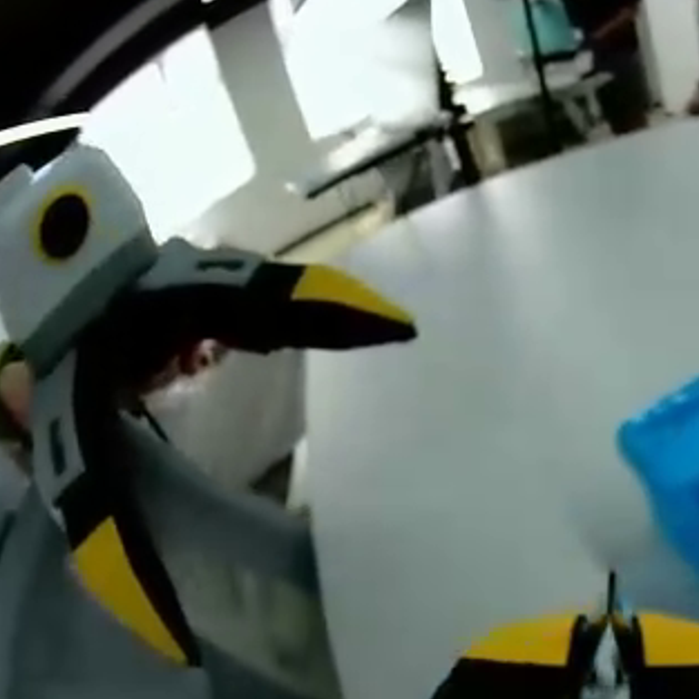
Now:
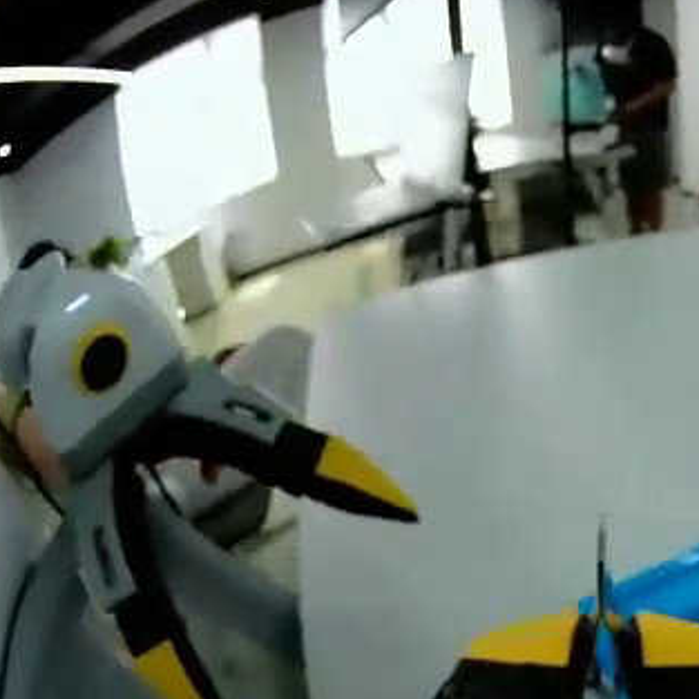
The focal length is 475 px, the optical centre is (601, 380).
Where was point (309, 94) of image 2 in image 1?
[273, 87]
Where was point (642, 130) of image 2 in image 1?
[614, 56]
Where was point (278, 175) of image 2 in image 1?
[255, 170]
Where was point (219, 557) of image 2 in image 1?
[214, 483]
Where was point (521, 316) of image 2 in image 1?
[515, 222]
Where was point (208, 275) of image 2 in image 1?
hidden
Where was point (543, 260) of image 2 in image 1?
[532, 168]
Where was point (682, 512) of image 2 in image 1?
out of view
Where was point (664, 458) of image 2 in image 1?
[691, 306]
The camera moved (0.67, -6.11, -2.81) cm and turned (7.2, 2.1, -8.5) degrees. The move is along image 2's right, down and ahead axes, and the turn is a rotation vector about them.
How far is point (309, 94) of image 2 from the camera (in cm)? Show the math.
In image 1: (273, 87)
Lens distortion: too large to triangulate
Estimated depth ≈ 281.3 cm
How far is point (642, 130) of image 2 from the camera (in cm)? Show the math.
In image 1: (614, 56)
Lens distortion: too large to triangulate
Estimated depth ≈ 210.4 cm
